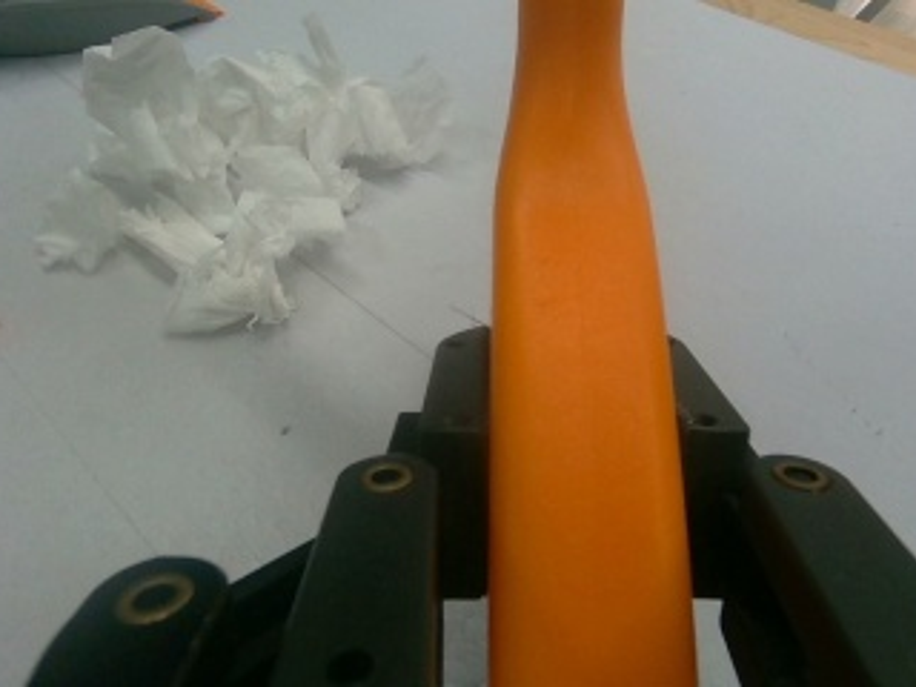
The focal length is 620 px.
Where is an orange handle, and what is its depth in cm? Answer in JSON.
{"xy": [588, 519], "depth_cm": 7.0}
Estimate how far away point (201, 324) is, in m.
0.202
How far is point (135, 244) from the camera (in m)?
0.230
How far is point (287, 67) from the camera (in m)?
0.251
